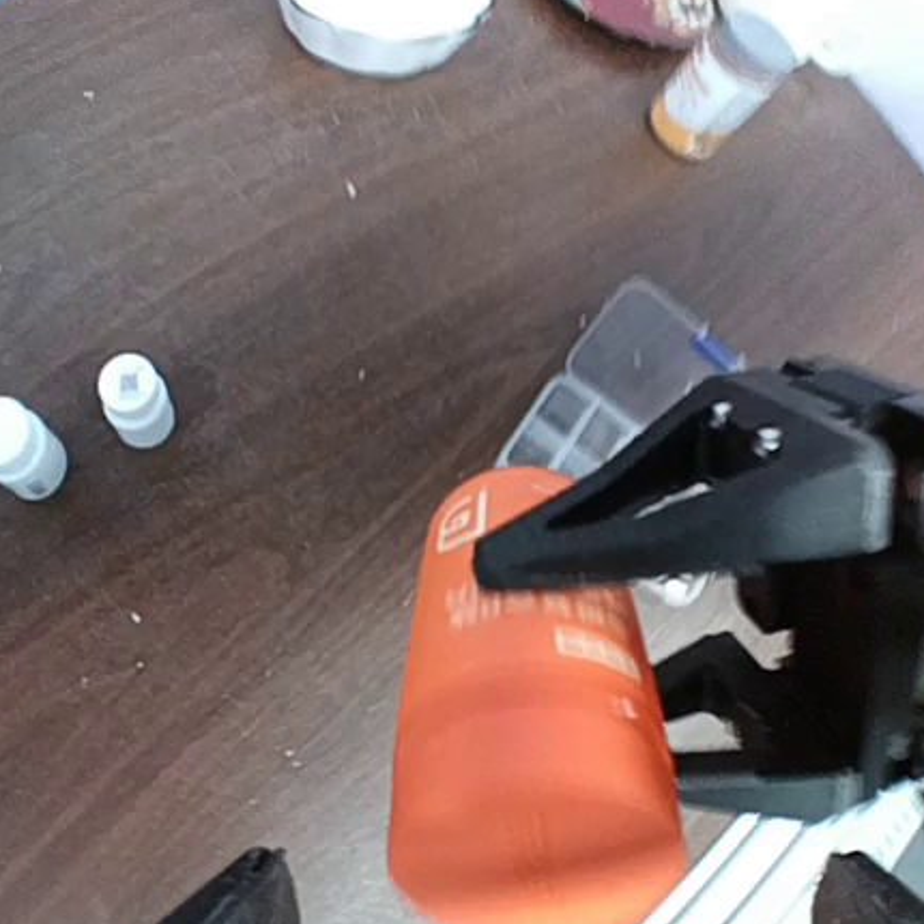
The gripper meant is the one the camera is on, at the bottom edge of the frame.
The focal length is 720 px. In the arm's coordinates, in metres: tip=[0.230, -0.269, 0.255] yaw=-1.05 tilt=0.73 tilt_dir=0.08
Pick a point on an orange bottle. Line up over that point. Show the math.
Orange bottle: at (533, 836)
Going straight down, the gripper lands at: (532, 880)
Gap right in the image ≈ 0.000 m
Gap up in the image ≈ 0.007 m
Image right, in the arm's axes = (cos(yaw), sin(yaw)) = (cos(-1.05), sin(-1.05)) = (0.498, -0.867)
Image up, in the arm's axes = (-sin(yaw), cos(yaw)) = (0.867, 0.498)
Move = gap right × image right + gap up × image up = 0.000 × (0.498, -0.867) + 0.007 × (0.867, 0.498) = (0.006, 0.003) m
New position = tip + move = (0.230, -0.269) + (0.006, 0.003) = (0.236, -0.266) m
Length of the move = √(0.006² + 0.003²) = 0.007 m
Lined up before moving (within 0.02 m)? 0.007 < 0.02, so yes
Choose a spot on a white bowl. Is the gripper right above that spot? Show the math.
White bowl: at (351, 50)
Going straight down, the gripper lands at: (532, 880)
Gap right in the image ≈ -0.049 m
Gap up in the image ≈ 0.380 m
Image right, in the arm's axes = (cos(yaw), sin(yaw)) = (cos(-1.05), sin(-1.05)) = (0.498, -0.867)
Image up, in the arm's axes = (-sin(yaw), cos(yaw)) = (0.867, 0.498)
Move = gap right × image right + gap up × image up = -0.049 × (0.498, -0.867) + 0.380 × (0.867, 0.498) = (0.305, 0.232) m
New position = tip + move = (0.230, -0.269) + (0.305, 0.232) = (0.535, -0.037) m
Length of the move = √(0.305² + 0.232²) = 0.383 m
Lined up (within 0.02 m)? 0.383 ≥ 0.02, so no
